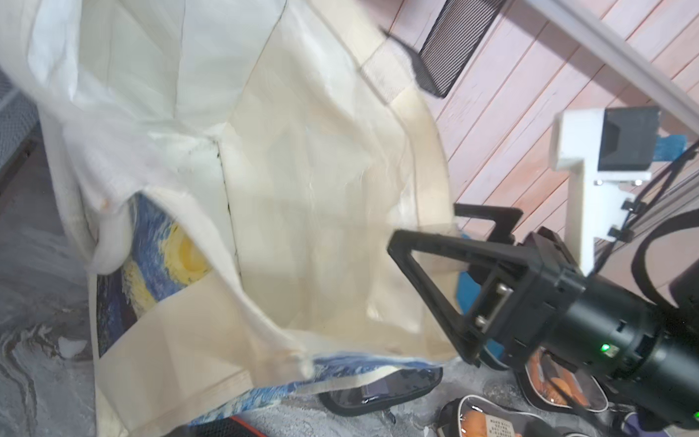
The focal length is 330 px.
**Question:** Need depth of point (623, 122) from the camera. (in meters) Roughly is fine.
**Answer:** 0.16 m.

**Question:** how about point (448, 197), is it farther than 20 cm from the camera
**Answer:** Yes.

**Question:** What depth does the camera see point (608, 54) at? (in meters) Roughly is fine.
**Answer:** 0.48 m.

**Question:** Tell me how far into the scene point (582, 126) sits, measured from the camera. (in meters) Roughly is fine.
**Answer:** 0.17 m.

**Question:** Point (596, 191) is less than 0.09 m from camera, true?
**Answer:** No.

